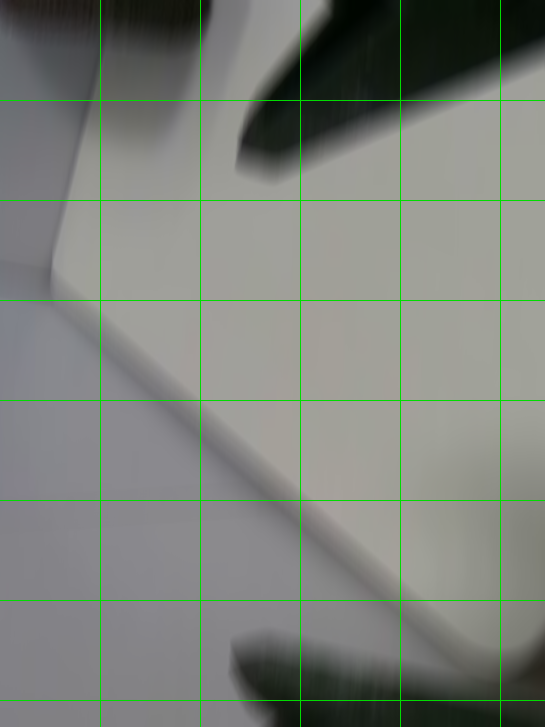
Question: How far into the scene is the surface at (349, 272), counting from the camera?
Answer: 41 cm, roughly.

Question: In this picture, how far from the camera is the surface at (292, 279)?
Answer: The surface at (292, 279) sits about 44 cm away.

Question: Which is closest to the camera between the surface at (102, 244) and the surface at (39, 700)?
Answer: The surface at (39, 700), by the look of it.

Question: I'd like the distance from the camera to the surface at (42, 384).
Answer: Around 48 cm.

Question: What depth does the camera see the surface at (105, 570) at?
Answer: Maybe 30 cm.

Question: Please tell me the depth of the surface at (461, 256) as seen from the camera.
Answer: Maybe 35 cm.

